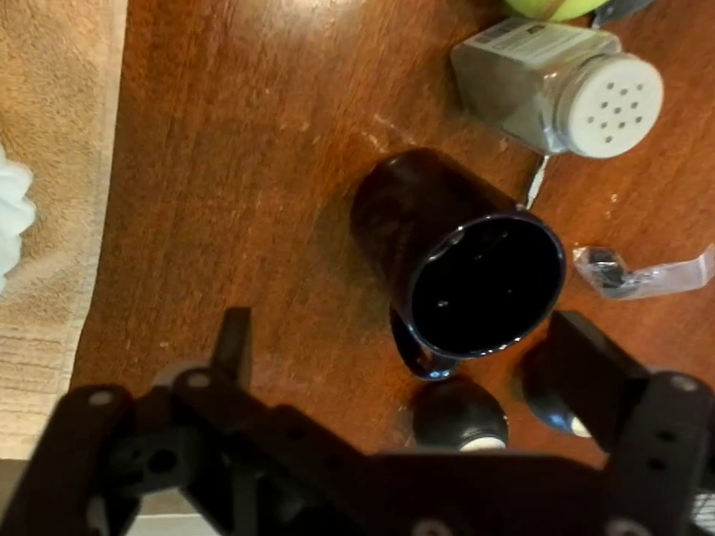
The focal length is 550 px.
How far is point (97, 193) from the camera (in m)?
0.299
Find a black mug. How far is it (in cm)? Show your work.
Pixel: (462, 254)
Opposite edges: (408, 152), (504, 347)
Size in pixels = √((504 − 408)² + (347 − 152)²) = 217 px
Physical size ≈ 12.0 cm
Distance = focal length × physical size / size in pixels = 550 × 12.0 / 217 = 30.4 cm
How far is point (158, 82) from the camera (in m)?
0.278
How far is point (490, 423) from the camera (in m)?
0.382
